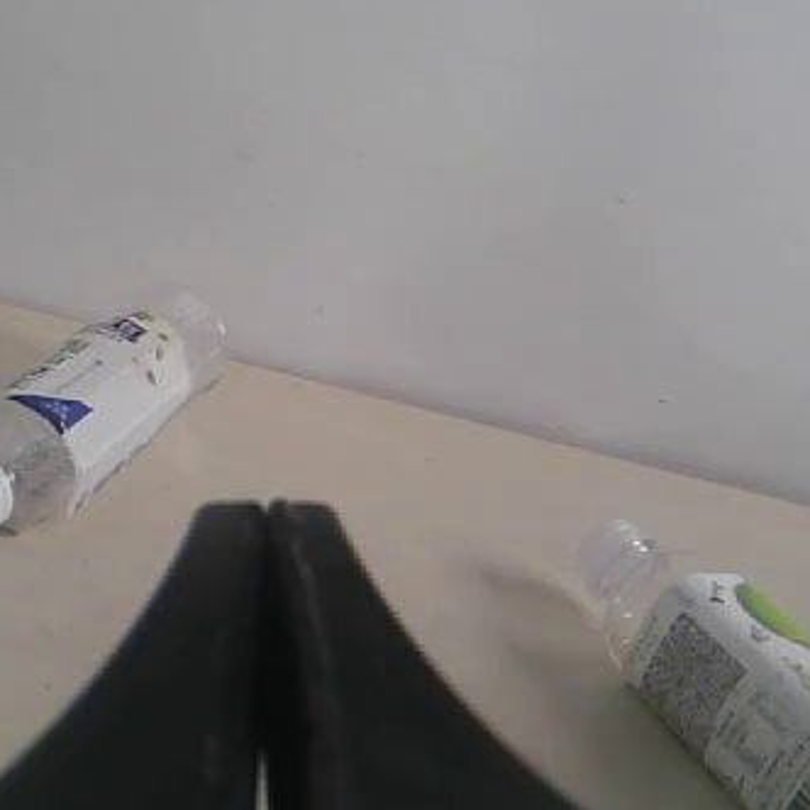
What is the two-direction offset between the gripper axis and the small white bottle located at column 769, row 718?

Right by 20.1cm / down by 26.6cm.

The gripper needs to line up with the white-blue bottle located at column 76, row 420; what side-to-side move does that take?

Left by 7.7cm.

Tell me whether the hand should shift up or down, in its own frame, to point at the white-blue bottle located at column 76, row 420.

Down.

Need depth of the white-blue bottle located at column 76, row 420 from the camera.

48.3cm.

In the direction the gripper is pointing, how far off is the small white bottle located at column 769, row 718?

29.0cm.

